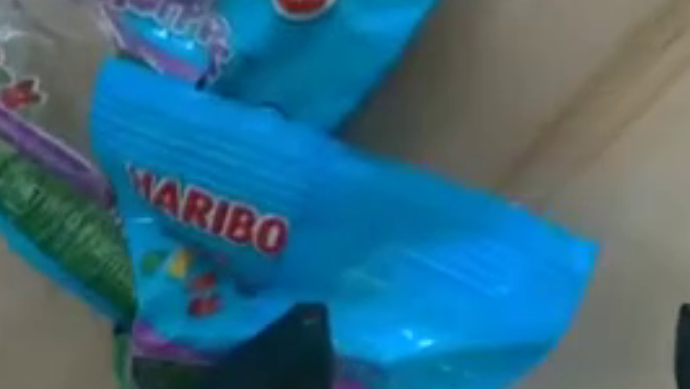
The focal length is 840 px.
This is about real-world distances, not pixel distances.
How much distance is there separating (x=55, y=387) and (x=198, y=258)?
6.5 cm

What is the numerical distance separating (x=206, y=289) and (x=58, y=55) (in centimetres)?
4.3

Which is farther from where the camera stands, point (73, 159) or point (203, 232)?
point (73, 159)

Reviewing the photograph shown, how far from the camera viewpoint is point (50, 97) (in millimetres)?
137

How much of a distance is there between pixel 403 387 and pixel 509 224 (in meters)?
0.030

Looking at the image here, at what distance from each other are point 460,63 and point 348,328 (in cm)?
4.2

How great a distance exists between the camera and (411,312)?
11.8cm

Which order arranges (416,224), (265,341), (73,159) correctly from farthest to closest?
(73,159)
(416,224)
(265,341)

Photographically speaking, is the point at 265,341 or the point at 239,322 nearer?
the point at 265,341

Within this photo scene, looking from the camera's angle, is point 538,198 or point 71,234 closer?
point 538,198

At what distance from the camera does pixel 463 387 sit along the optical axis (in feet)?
0.399

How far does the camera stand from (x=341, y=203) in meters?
0.117

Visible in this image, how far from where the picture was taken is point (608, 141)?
118 mm

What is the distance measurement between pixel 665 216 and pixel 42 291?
0.115 m

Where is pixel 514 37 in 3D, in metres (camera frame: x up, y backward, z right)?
(0.023, -0.119, 0.025)

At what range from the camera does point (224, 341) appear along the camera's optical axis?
12.4 cm

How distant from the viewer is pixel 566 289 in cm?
11.1

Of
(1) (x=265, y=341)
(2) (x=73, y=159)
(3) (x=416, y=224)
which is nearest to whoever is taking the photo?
(1) (x=265, y=341)

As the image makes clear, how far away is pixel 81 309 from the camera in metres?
0.163

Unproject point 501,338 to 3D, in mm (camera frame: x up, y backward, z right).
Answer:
(-20, -116, 22)

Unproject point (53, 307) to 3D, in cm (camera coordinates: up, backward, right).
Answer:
(-2.1, -16.6, -5.5)

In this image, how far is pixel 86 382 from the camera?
16.9 centimetres

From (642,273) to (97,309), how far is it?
0.096 m
